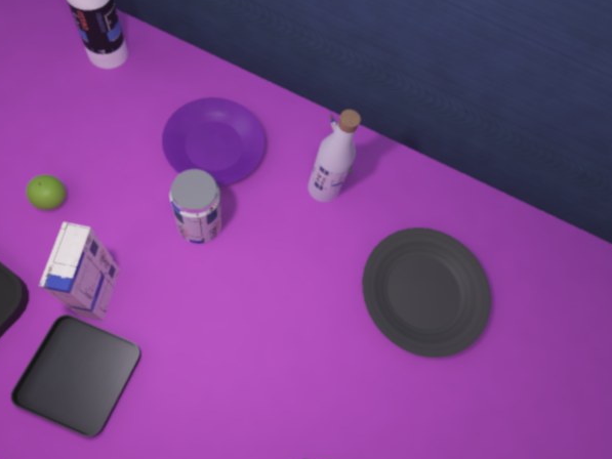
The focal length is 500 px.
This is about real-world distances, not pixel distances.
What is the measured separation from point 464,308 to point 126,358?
580 millimetres

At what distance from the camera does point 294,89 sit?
1.22 metres

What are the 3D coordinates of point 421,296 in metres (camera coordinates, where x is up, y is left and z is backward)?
(-0.120, -0.206, -0.890)

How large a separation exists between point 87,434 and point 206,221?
1.178 ft

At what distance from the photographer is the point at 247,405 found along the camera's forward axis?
787 mm

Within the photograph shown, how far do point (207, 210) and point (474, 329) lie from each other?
19.62 inches

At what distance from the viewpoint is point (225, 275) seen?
2.818 feet

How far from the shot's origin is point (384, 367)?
839mm

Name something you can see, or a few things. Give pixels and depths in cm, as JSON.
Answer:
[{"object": "jar", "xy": [196, 205], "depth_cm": 74.5}, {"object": "bottle", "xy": [334, 159], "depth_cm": 80.0}, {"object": "box", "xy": [80, 272], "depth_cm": 65.8}]

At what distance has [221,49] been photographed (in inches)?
47.76

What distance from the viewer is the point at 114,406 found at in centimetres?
74.7

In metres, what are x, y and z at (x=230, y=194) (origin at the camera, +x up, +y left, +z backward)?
(0.065, 0.140, -0.916)

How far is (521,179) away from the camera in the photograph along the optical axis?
114.8cm

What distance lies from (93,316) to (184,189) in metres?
0.25

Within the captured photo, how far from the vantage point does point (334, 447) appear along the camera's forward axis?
782 mm
